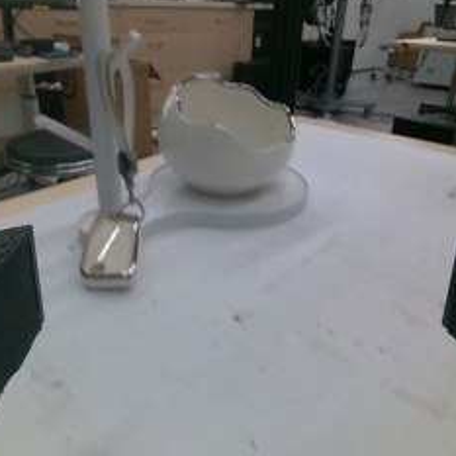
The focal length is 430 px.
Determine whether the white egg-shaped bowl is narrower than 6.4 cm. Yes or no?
no

